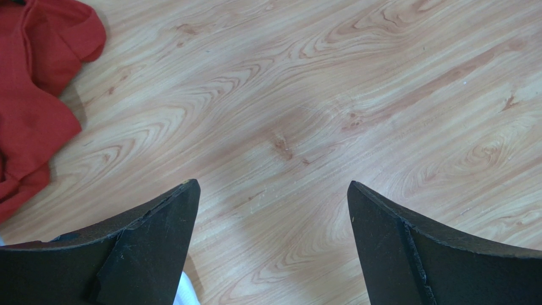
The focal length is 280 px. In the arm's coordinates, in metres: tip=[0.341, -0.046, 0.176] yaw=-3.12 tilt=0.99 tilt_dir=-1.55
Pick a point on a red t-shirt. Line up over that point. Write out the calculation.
Red t-shirt: at (51, 29)
Going straight down, the gripper lands at: (274, 188)
Offset right in the picture ≈ -0.230 m
Offset up in the picture ≈ 0.160 m
Picture right, in the arm's axes = (cos(yaw), sin(yaw)) = (cos(-3.12), sin(-3.12)) = (-1.000, -0.022)
Picture up, in the arm's axes = (-sin(yaw), cos(yaw)) = (0.022, -1.000)
Move = offset right × picture right + offset up × picture up = -0.230 × (-1.000, -0.022) + 0.160 × (0.022, -1.000) = (0.234, -0.155) m
Target = tip + move = (0.341, -0.046) + (0.234, -0.155) = (0.575, -0.201) m
Length of the move = √(0.234² + (-0.155)²) = 0.281 m
Lined up to begin with (within 0.02 m)? 0.281 ≥ 0.02, so no
